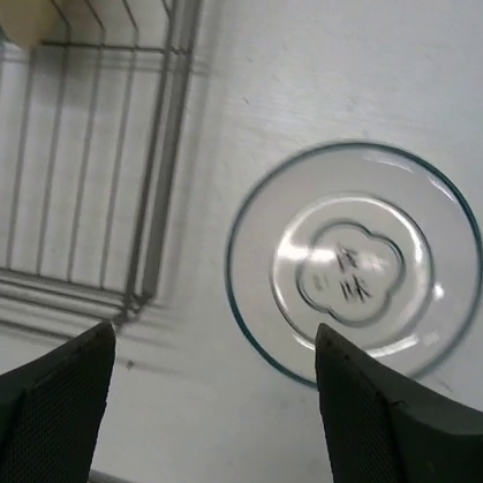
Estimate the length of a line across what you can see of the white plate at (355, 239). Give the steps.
True size ≈ 18.1 cm
Edges: (226, 270), (482, 253)
Size in the image = √((482 − 226)² + (270 − 253)²) = 257 px
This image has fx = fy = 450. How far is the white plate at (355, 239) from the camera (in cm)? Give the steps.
Depth = focal length × true size ÷ size in the image = 450 × 18.1 ÷ 257 = 31.7 cm
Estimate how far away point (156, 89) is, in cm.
37.0
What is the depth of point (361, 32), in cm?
33.1
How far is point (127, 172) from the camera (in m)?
0.378
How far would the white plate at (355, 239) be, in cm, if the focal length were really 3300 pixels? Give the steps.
Depth = focal length × true size ÷ size in the image = 3300 × 18.1 ÷ 257 = 232.4 cm
